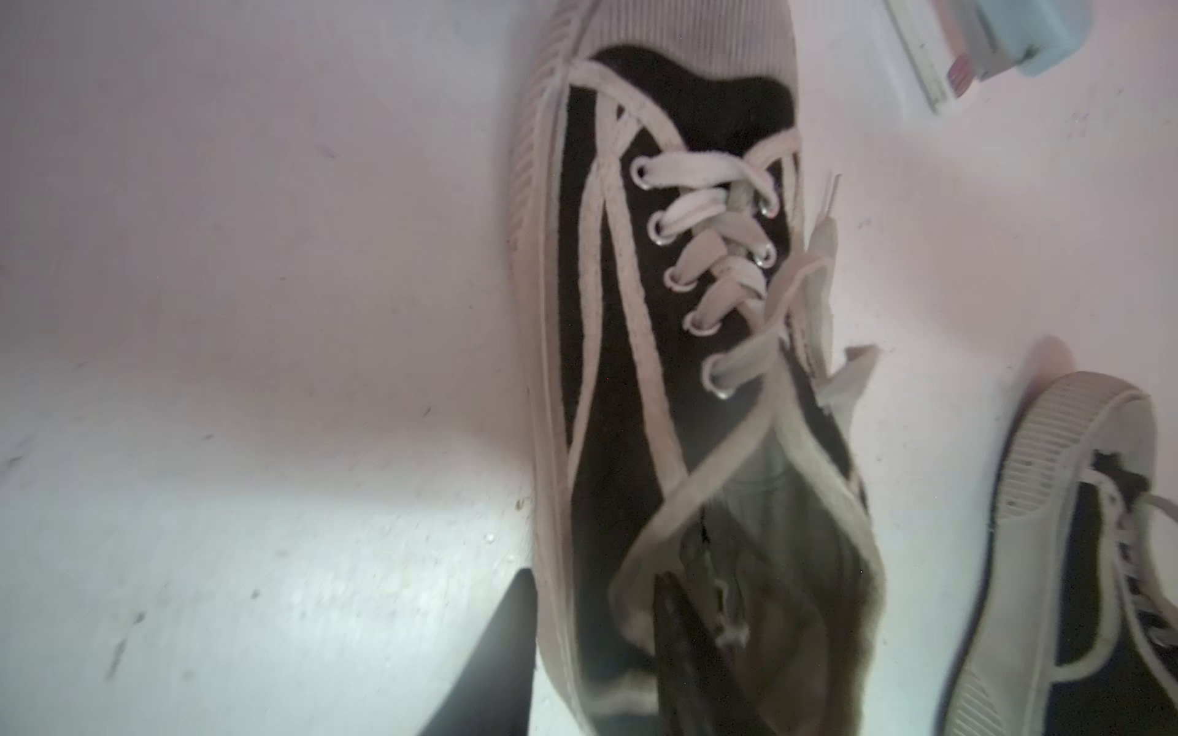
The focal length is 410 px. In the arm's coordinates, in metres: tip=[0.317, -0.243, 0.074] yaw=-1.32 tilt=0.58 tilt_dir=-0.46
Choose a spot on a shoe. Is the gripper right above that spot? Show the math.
Shoe: at (1069, 665)
Where the gripper would land: (590, 595)
Offset right in the picture ≈ 0.263 m
Offset up in the picture ≈ -0.097 m
Picture right, in the arm's axes = (cos(yaw), sin(yaw)) = (cos(-1.32), sin(-1.32)) = (0.248, -0.969)
Picture up, in the arm's axes = (-sin(yaw), cos(yaw)) = (0.969, 0.248)
Move = offset right · picture right + offset up · picture up = 0.263 · (0.248, -0.969) + (-0.097) · (0.969, 0.248) = (-0.029, -0.279) m
New position = tip + move = (0.317, -0.243) + (-0.029, -0.279) = (0.288, -0.522) m
Distance to move = √((-0.029)² + (-0.279)²) = 0.281 m
Lined up (within 0.02 m)? 0.281 ≥ 0.02, so no
